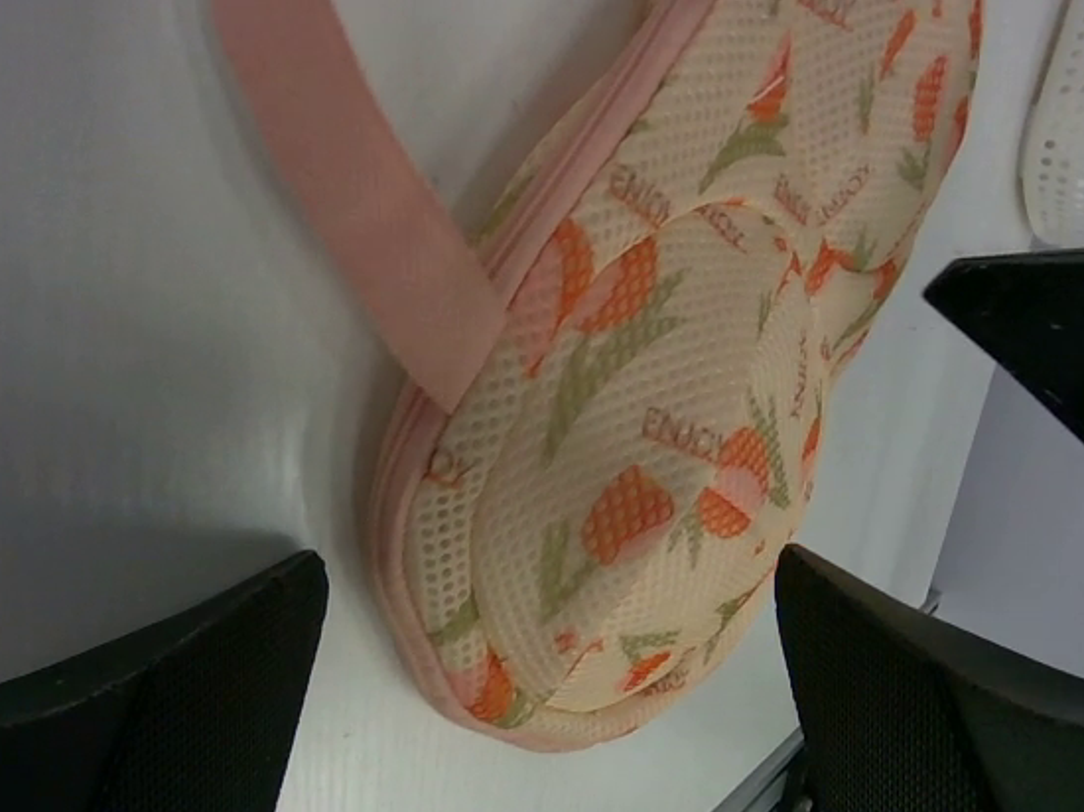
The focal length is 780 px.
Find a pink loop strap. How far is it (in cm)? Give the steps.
Position in the image: (395, 243)
Edges: (305, 217), (408, 159)
Span in the image = sqrt((408 - 305)^2 + (217 - 159)^2) = 118 px
Real span: about 1.8 cm
Distance = focal length * real span / span in the image = 780 * 1.8 / 118 = 11.9 cm
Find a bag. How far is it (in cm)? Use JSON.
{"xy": [602, 454], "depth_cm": 15.8}
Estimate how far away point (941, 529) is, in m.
0.698
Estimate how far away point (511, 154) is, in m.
0.160
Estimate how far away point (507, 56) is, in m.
0.152
